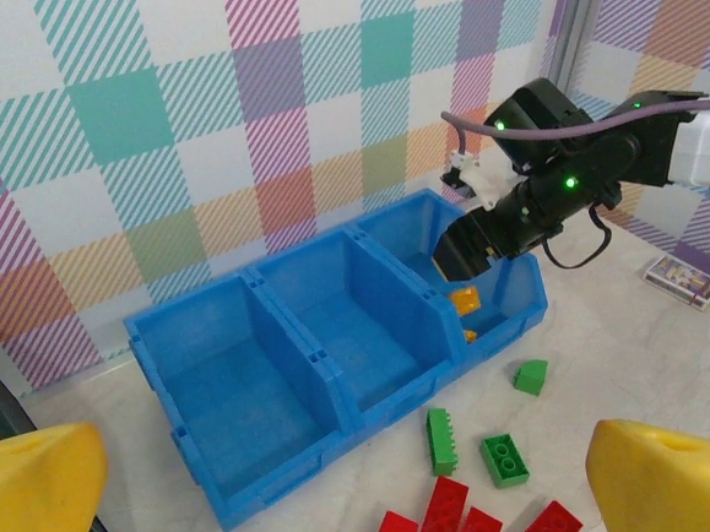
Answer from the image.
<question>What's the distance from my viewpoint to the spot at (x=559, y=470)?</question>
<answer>20.3 inches.</answer>
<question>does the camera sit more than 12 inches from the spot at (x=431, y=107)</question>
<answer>Yes.</answer>
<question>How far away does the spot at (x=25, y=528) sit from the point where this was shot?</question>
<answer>2.8 inches.</answer>
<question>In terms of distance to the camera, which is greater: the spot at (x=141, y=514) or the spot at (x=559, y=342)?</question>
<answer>The spot at (x=559, y=342).</answer>
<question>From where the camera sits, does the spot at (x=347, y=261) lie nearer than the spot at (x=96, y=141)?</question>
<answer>No.</answer>
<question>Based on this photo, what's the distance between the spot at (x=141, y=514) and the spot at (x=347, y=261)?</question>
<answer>15.1 inches.</answer>
